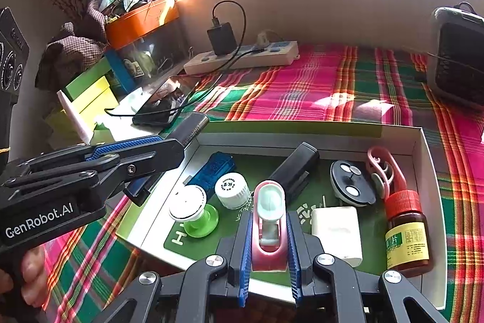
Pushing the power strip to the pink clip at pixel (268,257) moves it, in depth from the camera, closer
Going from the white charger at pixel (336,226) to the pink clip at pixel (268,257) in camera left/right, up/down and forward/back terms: 5 centimetres left, 0 centimetres down and 4 centimetres back.
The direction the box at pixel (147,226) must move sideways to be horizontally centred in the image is right.
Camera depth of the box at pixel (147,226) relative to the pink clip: farther.
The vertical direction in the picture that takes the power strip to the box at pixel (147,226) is down.
